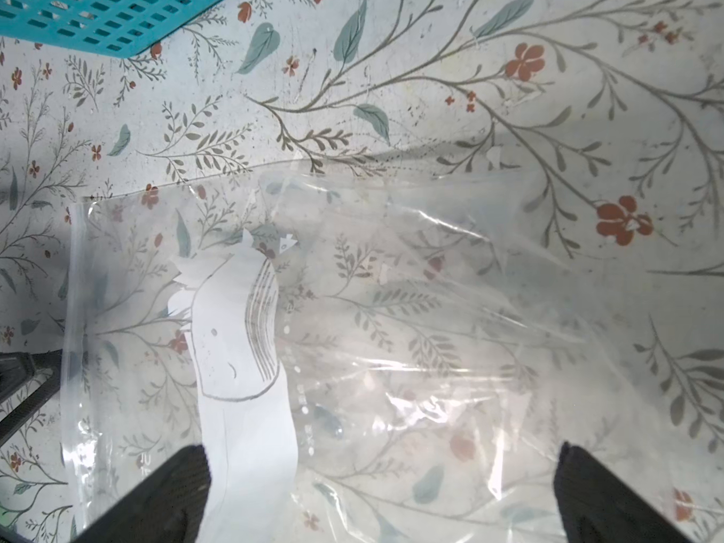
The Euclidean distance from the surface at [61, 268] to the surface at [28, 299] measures 54 millimetres.
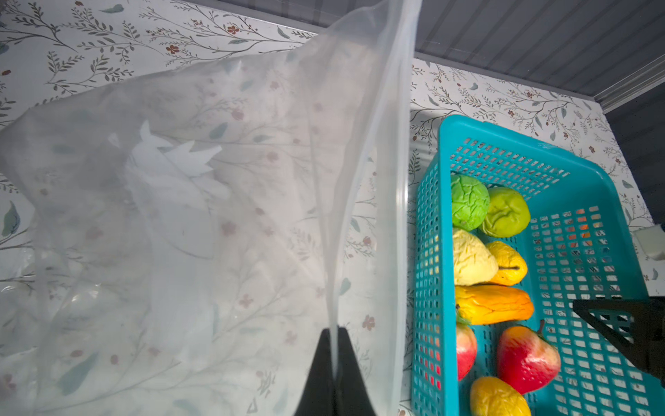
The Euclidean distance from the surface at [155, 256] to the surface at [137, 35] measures 289 millimetres.
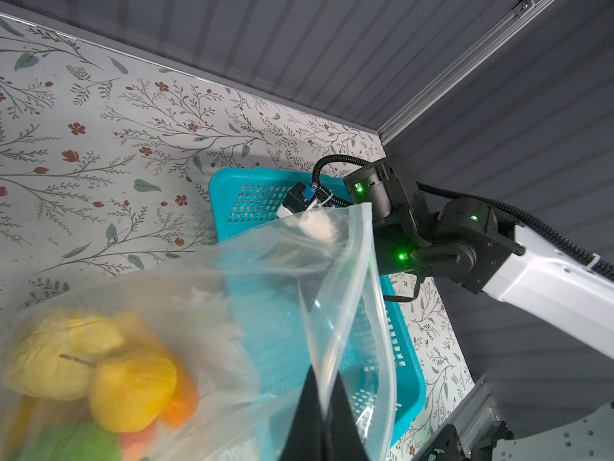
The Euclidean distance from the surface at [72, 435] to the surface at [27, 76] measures 384 millimetres.
